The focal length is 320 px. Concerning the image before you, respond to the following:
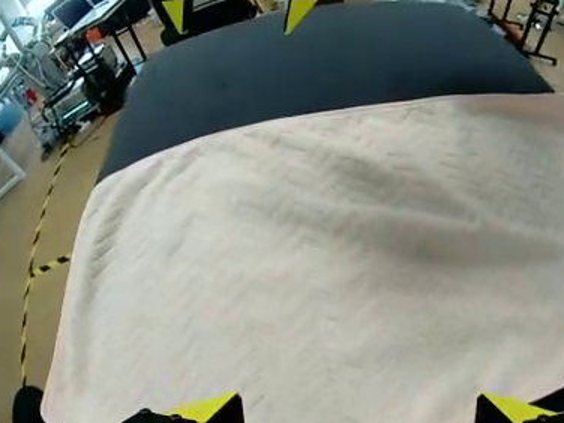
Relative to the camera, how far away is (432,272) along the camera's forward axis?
0.749 ft

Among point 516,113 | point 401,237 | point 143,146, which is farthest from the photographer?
point 143,146

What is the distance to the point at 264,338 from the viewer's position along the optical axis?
0.229m

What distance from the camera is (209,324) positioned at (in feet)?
0.798

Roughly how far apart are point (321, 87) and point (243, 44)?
0.697 ft

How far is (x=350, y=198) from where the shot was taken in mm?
275

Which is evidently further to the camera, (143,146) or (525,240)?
(143,146)

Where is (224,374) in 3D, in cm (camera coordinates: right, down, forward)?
(-5.0, 12.1, 21.9)

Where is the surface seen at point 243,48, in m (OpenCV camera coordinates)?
(-0.076, -0.273, 0.482)

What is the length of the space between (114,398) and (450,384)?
28.6cm

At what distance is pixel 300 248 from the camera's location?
0.261 m

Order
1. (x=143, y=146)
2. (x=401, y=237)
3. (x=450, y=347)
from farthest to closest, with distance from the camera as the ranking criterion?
(x=143, y=146), (x=401, y=237), (x=450, y=347)

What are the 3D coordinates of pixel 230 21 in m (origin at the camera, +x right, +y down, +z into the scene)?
(-0.326, -1.009, 1.459)

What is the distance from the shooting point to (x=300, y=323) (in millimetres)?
229

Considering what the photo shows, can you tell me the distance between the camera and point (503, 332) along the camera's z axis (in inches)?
7.45

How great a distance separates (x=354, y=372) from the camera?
0.660 ft

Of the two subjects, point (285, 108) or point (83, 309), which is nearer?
point (83, 309)

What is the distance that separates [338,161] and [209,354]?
0.206 meters

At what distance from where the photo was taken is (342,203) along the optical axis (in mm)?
275

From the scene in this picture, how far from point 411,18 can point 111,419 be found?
0.698 metres

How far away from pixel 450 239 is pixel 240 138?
0.782 feet

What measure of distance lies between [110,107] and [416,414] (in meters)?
2.300

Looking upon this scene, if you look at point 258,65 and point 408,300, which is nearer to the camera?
point 408,300
